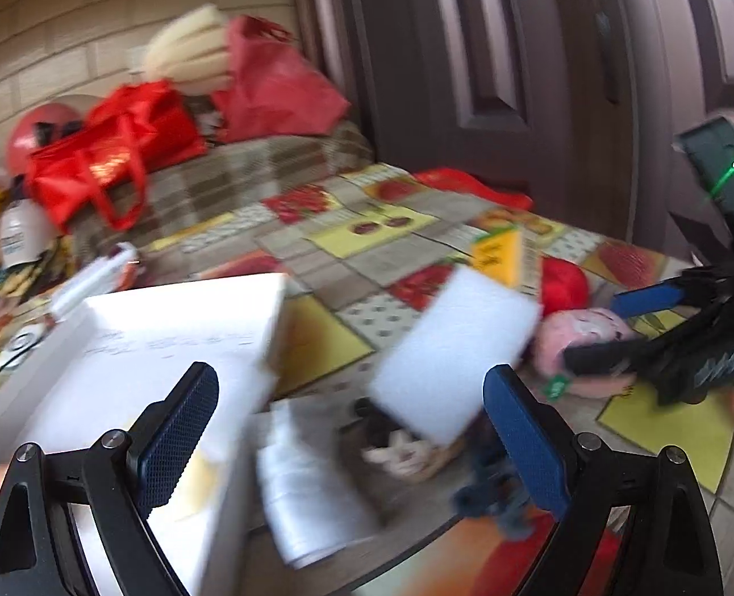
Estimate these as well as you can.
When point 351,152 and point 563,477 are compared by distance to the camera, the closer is point 563,477.
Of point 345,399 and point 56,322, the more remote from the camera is point 56,322.
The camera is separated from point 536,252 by 8.3 inches.
